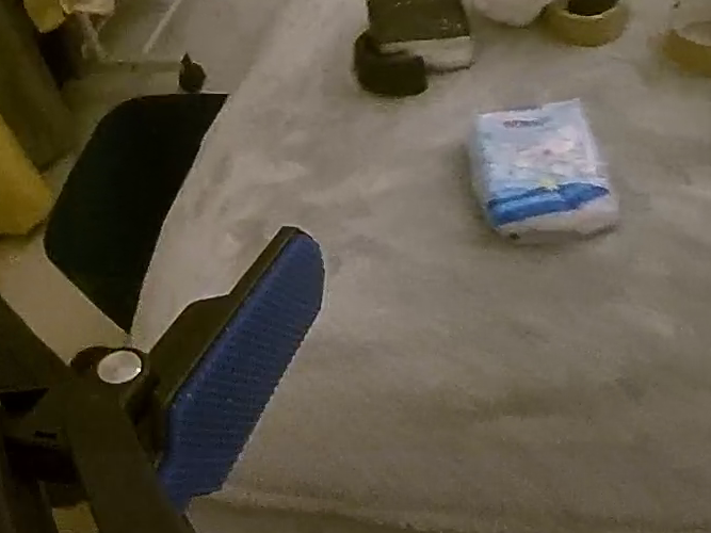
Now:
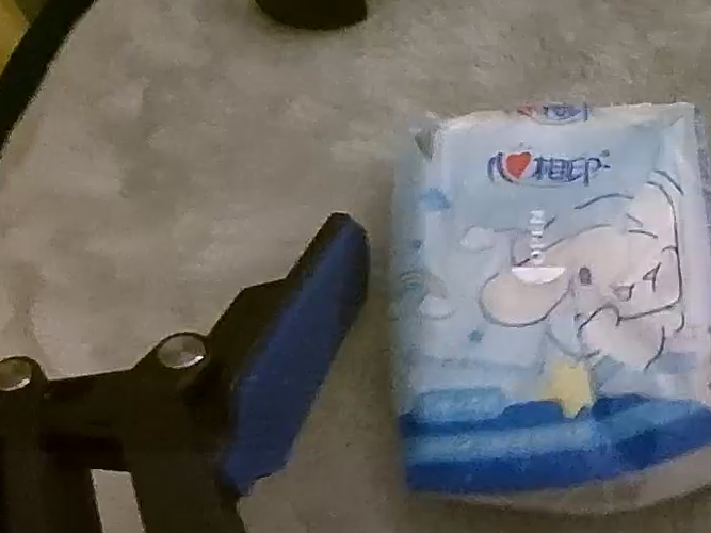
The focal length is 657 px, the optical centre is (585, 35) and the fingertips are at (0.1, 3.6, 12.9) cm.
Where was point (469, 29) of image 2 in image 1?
[476, 89]
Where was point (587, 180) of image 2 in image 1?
[542, 124]
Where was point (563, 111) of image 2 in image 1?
[527, 108]
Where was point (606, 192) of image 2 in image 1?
[550, 127]
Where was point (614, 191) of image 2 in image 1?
[553, 127]
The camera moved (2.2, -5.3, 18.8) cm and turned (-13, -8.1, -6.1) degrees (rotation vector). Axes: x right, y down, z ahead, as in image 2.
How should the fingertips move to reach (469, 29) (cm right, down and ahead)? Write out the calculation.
Match in image 1: (476, 89)
Lens distortion: small
Without the rotation = (476, 89) rotated by (13, 8.1, 6.1) degrees = (572, -67)
Disparity in x = 572 - 469 = 103 px
Pixels from centre = 572 - 585 = -13 px
Depth = (focal length · move right - pixels from centre · move ahead) / disparity = (657 · 2.2 - (-13) · 18.8) / 103 = (1445.4 - (-244.4)) / 103 = 1689.8 / 103 = 16.4 cm
Right of the camera = (x - centre x) · depth / focal length = (469 - 585) · 16.4 / 657 = -2.9 cm
Down from the camera = (y - centre y) · depth / focal length = (29 - 35) · 16.4 / 657 = -0.1 cm
From the fingertips = (right, down, depth) - fingertips = (-2.9, -0.1, 16.4) - (0.1, 3.6, 12.9) = (-3.0, -3.7, 3.5) cm
Would closing now pinch that exact spot? no
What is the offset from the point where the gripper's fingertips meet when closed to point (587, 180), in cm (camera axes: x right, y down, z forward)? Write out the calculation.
Match in image 1: (542, 124)
Lens distortion: small
Without the rotation = (542, 124) rotated by (13, 8.1, 6.1) degrees = (634, -26)
Disparity in y = -26 - 180 = -206 px
Pixels from centre = -26 - 35 = -61 px
Depth = (focal length · move down - pixels from centre · move ahead) / disparity = (657 · (-5.3) - (-61) · 18.8) / (-206) = (-3482.1 - (-1146.8)) / (-206) = -2335.3 / (-206) = 11.3 cm
Right of the camera = (x - centre x) · depth / focal length = (587 - 585) · 11.3 / 657 = 0.0 cm
Down from the camera = (y - centre y) · depth / focal length = (180 - 35) · 11.3 / 657 = 2.5 cm
From the fingertips = (right, down, depth) - fingertips = (0.0, 2.5, 11.3) - (0.1, 3.6, 12.9) = (-0.1, -1.1, -1.6) cm
Would closing now pinch that exact spot? maybe
